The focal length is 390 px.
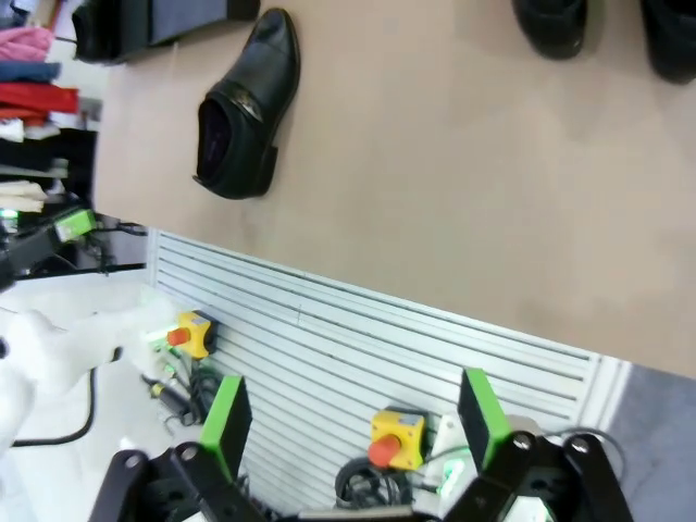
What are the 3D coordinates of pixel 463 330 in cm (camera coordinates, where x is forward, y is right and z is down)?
(53.8, 16.3, 8.7)

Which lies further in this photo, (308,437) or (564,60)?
(308,437)

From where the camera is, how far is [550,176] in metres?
0.339

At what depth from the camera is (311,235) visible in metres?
0.494

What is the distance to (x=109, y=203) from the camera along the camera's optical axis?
78.7 centimetres

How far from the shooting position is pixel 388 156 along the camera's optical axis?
0.428m

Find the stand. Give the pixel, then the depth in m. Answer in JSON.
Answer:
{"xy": [179, 20], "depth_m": 0.513}

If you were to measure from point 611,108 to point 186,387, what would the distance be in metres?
0.946

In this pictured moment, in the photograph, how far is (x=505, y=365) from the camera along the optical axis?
0.510 meters

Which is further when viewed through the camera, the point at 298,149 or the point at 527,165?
the point at 298,149

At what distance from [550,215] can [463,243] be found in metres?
0.095

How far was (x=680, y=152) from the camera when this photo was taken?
26.5cm

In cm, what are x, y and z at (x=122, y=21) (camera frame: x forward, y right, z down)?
(59.4, -46.0, -50.3)

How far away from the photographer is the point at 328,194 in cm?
47.4

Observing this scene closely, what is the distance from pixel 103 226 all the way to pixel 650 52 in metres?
3.085

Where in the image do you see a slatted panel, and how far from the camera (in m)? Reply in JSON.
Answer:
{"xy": [359, 338], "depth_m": 0.633}

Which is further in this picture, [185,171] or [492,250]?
[185,171]

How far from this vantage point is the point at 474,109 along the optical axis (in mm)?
371

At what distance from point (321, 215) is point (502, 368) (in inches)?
12.73
